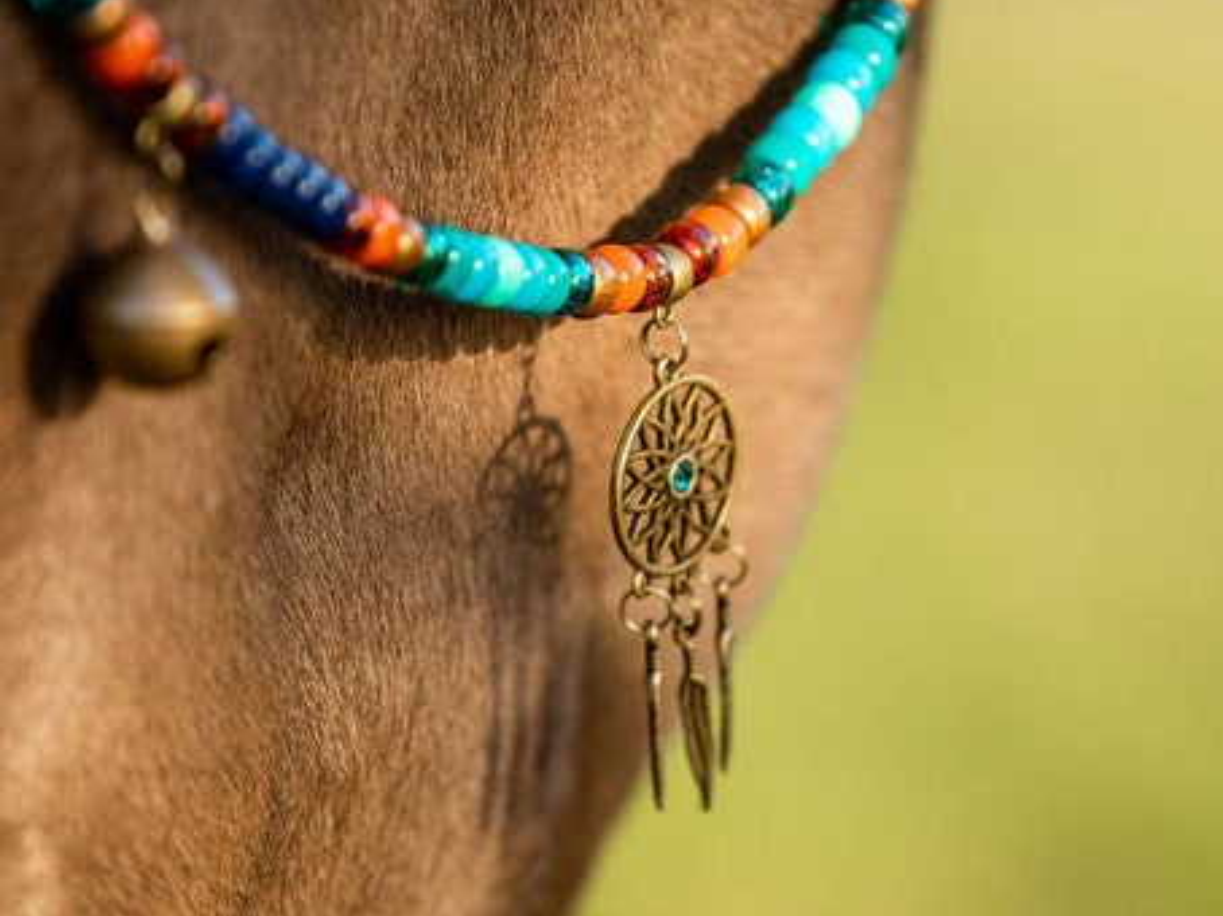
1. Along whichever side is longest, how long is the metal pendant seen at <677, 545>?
7.9 centimetres
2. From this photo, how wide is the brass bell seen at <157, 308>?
2.1 centimetres
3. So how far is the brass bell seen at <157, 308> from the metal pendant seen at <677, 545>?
13.5 centimetres
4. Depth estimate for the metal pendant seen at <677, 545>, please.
52.3 centimetres
